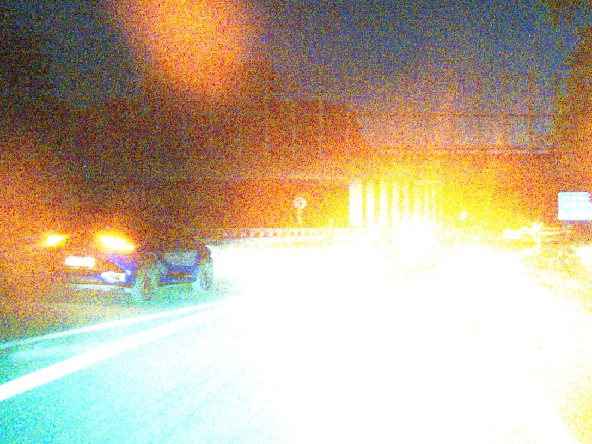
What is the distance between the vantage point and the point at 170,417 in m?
7.21

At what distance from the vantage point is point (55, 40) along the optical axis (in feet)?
168

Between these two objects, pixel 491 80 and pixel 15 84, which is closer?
pixel 15 84

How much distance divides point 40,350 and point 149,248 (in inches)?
245

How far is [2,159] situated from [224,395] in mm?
40155

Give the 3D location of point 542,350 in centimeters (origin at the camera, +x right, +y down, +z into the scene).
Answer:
(340, 169, 1189)

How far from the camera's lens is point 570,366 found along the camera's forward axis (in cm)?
1038

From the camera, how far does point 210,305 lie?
17.0 m

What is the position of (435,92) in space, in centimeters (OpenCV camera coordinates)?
(1056, -931, 6585)

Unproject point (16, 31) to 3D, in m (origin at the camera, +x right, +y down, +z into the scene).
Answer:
(-14.78, -9.63, 48.27)

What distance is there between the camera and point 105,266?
50.5 ft

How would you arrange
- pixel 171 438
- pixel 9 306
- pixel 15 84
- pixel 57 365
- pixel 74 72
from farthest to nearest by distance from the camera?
pixel 74 72
pixel 15 84
pixel 9 306
pixel 57 365
pixel 171 438

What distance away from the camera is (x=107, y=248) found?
15560 millimetres

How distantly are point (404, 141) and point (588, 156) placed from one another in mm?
42561

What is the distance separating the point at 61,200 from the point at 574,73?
56.5 m

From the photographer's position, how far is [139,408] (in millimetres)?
7540

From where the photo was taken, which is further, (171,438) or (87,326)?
(87,326)

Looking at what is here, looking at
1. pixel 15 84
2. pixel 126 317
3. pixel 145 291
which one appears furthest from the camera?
pixel 15 84

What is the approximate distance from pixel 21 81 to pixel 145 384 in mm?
40292

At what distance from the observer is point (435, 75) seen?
66.1 metres

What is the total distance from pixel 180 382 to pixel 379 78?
58.9 meters

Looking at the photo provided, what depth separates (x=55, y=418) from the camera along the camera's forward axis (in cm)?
712

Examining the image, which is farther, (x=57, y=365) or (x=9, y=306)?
(x=9, y=306)
